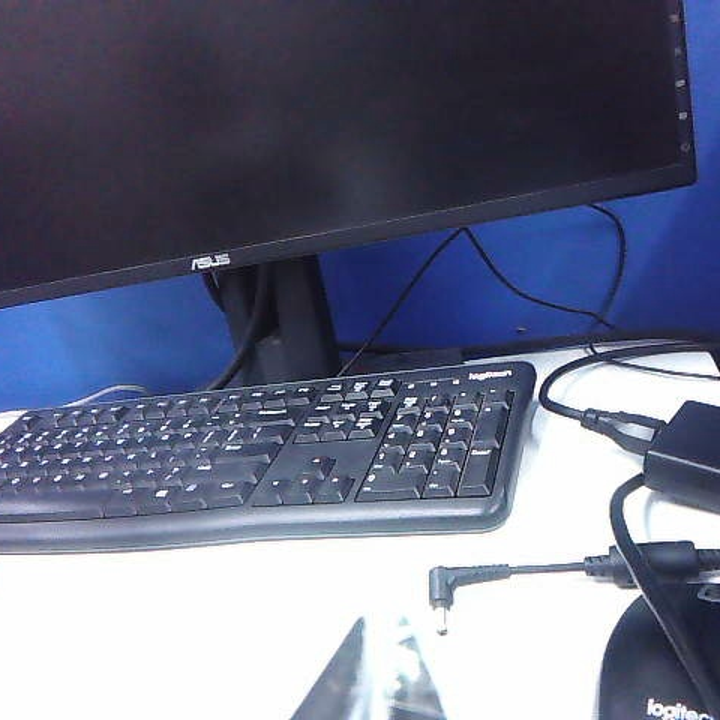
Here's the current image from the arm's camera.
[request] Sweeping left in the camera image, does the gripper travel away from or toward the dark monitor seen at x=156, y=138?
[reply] Toward.
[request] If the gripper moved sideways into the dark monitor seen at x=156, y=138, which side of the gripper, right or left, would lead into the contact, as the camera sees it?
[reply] Left.
